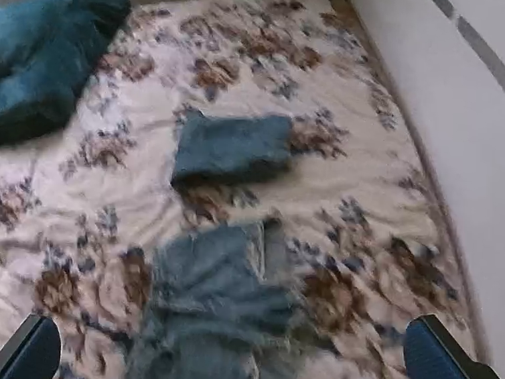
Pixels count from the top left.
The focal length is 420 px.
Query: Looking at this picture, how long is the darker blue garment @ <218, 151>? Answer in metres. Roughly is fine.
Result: Somewhere around 0.29 m.
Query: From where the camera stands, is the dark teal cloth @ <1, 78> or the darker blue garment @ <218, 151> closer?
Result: The darker blue garment is the nearer one.
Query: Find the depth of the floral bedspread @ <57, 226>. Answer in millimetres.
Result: It's 1024 mm away.
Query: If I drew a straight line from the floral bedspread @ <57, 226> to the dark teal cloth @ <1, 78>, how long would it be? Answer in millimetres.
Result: Straight line: 717 mm.
